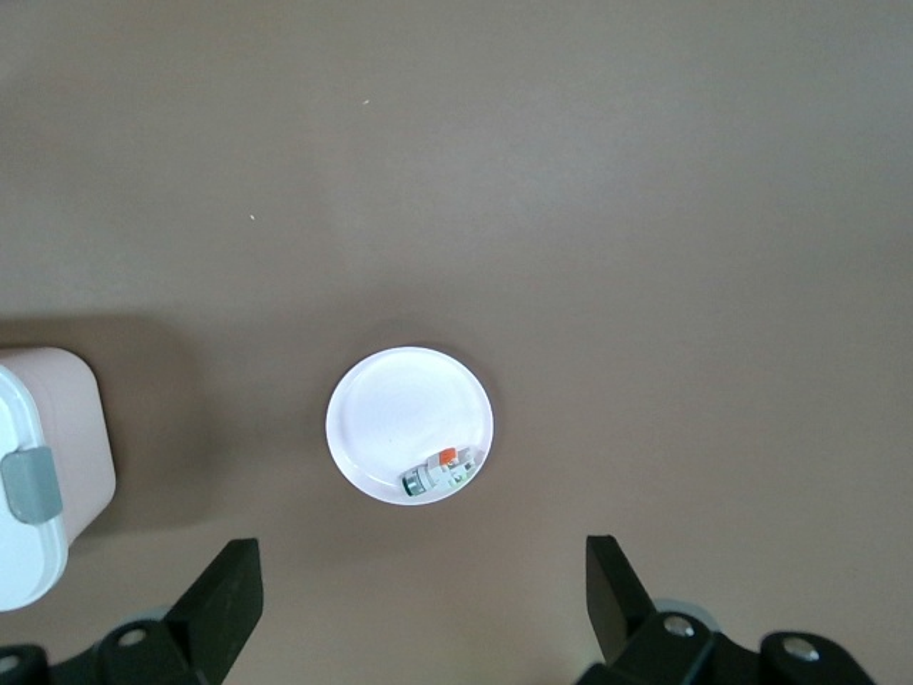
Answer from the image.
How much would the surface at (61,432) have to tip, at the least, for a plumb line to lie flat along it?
12°
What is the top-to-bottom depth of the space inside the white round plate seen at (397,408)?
1.3 centimeters
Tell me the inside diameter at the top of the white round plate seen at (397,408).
16.9 centimeters
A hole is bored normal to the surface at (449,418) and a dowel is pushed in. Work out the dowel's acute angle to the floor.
88°
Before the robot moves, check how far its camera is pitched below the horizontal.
79°
